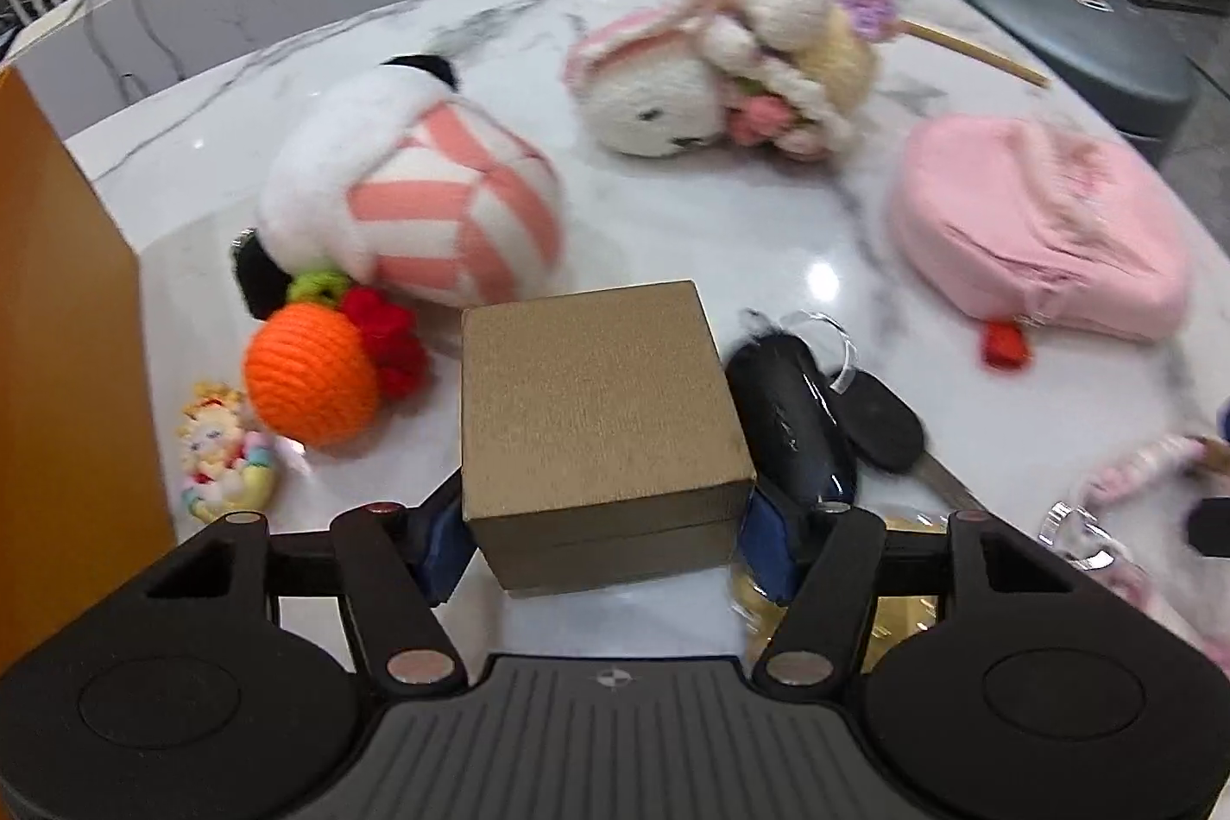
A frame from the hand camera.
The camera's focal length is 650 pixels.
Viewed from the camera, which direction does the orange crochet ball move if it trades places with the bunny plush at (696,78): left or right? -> right
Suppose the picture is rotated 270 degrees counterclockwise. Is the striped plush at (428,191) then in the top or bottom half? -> top
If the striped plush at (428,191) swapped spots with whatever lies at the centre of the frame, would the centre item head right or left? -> left
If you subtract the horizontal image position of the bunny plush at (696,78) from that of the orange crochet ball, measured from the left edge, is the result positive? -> no
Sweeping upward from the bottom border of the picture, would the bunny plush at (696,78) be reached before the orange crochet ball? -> no
